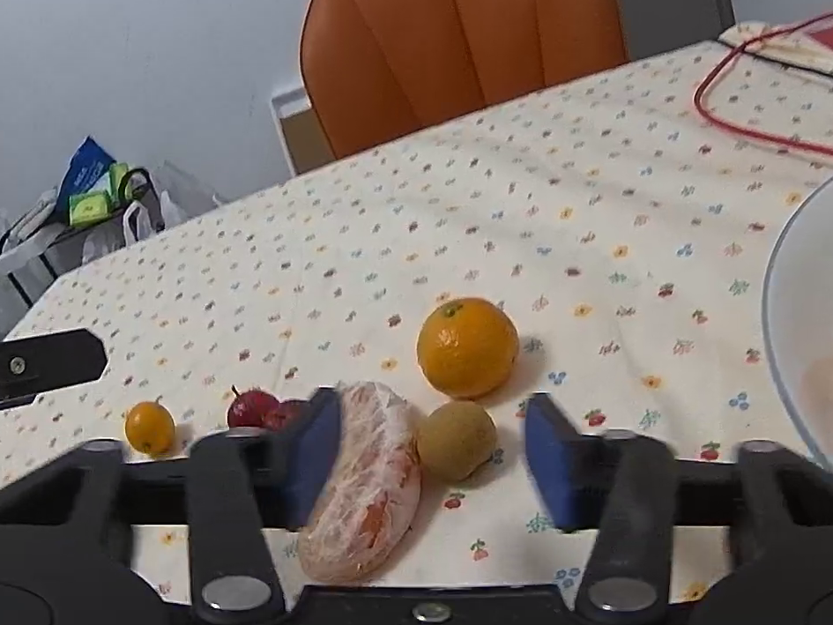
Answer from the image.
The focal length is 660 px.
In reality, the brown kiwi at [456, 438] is 3 cm wide.
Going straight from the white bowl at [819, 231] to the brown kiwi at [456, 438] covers 15 cm.
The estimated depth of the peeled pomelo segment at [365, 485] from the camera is 21 cm.
